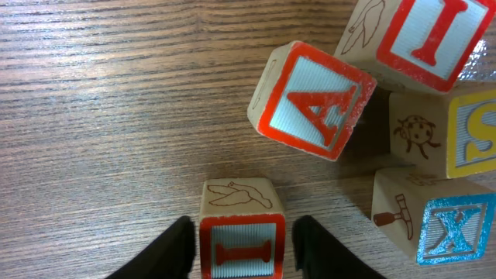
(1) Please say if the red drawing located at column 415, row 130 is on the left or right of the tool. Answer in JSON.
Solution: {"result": "right"}
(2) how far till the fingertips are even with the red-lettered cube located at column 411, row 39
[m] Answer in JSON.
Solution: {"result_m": 0.009}
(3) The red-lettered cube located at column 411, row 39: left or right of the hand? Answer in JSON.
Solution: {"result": "right"}
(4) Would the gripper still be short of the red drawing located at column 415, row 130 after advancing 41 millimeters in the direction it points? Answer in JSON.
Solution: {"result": false}
